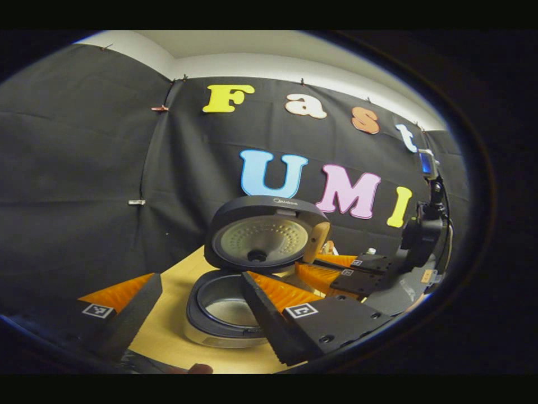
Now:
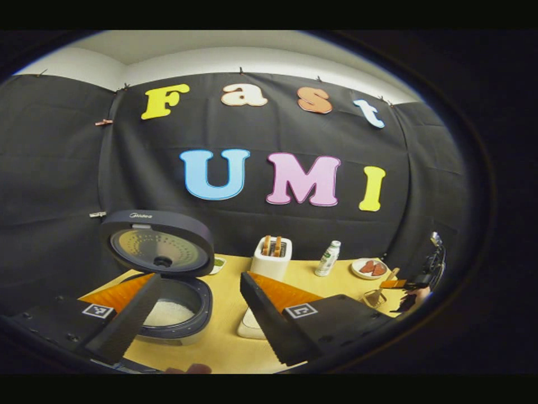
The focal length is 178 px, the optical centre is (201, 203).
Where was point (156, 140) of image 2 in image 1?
[214, 134]
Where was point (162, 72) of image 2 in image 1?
[225, 69]
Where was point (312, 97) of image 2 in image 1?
[364, 117]
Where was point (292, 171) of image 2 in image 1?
[341, 182]
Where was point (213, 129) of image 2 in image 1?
[276, 133]
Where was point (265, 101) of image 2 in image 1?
[325, 114]
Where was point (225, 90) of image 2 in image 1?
[288, 98]
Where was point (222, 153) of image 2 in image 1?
[283, 157]
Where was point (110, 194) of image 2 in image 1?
[154, 182]
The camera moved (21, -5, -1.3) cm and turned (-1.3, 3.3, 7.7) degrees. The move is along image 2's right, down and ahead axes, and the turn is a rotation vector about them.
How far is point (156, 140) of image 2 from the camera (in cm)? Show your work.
Match in image 1: (214, 134)
Lens distortion: too large to triangulate
Depth by eye ≈ 86.5 cm
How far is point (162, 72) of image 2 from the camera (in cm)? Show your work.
Match in image 1: (225, 69)
Lens distortion: too large to triangulate
Depth by eye ≈ 78.3 cm
